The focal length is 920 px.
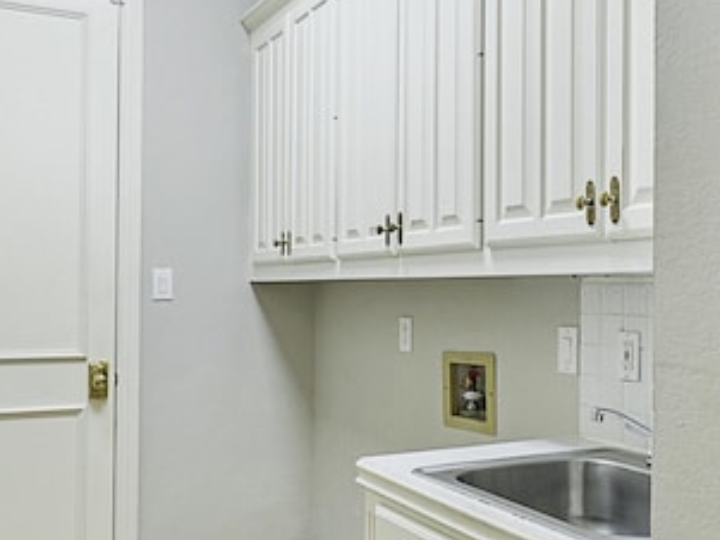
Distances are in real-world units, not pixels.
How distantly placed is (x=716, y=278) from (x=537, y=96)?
0.91 m

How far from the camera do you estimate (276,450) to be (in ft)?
11.8

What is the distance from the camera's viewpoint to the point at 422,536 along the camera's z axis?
168cm

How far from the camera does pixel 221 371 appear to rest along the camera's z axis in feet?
11.4

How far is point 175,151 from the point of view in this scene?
3.40 metres

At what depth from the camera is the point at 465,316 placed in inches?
106

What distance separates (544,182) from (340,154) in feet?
3.37

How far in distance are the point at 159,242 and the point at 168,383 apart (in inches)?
20.2

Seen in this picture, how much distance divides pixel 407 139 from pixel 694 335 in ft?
4.63

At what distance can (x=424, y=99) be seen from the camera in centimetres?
224

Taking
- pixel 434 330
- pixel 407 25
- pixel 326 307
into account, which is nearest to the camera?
pixel 407 25

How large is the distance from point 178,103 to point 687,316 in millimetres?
2684

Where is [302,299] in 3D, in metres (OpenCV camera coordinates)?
(-0.22, 0.12, 3.64)

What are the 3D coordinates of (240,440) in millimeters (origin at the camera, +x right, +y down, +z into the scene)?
(-450, 648, 3516)

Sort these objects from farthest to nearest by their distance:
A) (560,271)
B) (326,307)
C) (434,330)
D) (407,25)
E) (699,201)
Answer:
(326,307) → (434,330) → (407,25) → (560,271) → (699,201)

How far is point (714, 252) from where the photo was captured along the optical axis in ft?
3.19

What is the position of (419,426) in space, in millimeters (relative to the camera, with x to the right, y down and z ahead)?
(190, 494, 2908)

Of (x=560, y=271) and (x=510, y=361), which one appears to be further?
(x=510, y=361)

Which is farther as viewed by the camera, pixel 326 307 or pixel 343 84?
pixel 326 307

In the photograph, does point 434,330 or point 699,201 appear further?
point 434,330

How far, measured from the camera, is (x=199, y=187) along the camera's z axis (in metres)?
3.44

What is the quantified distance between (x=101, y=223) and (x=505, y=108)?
1.81m

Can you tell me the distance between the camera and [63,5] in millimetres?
3218
